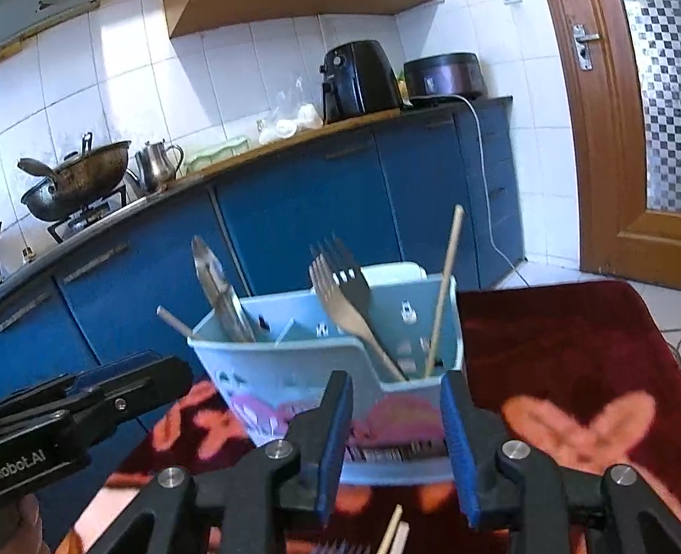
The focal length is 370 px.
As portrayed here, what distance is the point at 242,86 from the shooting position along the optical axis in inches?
46.67

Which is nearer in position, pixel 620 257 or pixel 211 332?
pixel 211 332

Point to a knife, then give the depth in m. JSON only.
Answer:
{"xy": [218, 286], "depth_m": 0.291}

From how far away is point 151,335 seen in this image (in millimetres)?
692

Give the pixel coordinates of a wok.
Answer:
(80, 176)

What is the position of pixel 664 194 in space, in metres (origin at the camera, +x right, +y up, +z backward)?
(1.170, 0.324, -0.923)

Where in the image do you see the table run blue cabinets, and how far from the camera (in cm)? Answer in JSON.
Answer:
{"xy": [299, 208], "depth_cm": 85.8}

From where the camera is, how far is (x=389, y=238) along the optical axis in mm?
1048

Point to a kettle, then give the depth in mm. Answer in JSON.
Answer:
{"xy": [158, 163], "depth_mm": 976}

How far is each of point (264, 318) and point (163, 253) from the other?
50.3 centimetres

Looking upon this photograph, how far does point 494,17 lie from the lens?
113.7 cm

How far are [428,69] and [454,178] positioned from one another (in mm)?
473

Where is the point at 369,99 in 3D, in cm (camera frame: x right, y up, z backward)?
(8.0, 59.0, -111.3)

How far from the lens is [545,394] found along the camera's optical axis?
0.889ft

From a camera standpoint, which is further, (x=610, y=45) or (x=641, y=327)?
(x=610, y=45)

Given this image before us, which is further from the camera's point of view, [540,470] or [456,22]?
[456,22]

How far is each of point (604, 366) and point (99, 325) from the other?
816 mm

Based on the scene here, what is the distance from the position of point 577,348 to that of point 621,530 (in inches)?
12.59

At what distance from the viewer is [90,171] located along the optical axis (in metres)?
0.67

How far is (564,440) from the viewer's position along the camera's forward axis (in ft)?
0.73

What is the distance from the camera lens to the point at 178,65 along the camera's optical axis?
3.370 feet
